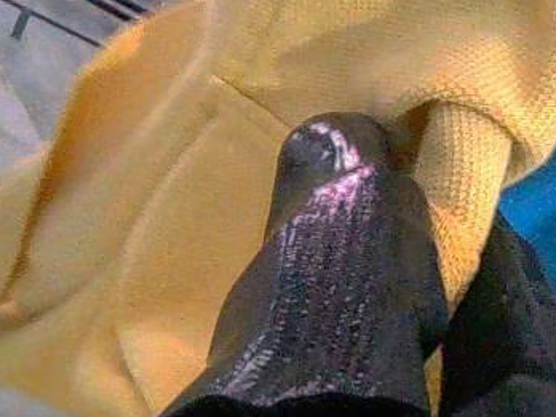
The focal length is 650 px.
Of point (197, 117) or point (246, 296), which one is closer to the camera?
point (246, 296)

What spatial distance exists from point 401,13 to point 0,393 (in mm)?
75

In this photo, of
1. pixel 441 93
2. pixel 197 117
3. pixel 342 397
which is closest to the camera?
pixel 342 397

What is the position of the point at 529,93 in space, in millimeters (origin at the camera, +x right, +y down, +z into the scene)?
(31, -14, 78)

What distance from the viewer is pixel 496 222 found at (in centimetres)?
7.9

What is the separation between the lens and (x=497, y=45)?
82 mm

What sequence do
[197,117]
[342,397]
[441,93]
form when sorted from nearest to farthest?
[342,397] < [441,93] < [197,117]

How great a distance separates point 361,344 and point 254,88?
7.1 centimetres

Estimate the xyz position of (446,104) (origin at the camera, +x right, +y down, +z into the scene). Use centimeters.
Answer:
(2.1, -1.3, 7.9)

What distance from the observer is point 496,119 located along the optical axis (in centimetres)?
7.6

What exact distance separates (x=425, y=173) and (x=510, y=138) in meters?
0.012

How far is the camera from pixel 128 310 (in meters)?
0.121

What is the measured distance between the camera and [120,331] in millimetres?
121

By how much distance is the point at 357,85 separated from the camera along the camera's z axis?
101 mm

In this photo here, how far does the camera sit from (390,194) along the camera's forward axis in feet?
0.214

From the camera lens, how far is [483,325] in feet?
0.226

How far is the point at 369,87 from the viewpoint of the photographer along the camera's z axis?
0.313 feet

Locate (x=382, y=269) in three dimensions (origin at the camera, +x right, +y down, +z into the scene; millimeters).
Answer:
(10, 6, 60)

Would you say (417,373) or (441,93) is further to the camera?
(441,93)

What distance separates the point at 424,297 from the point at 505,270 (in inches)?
0.61

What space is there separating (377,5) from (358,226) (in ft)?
0.171
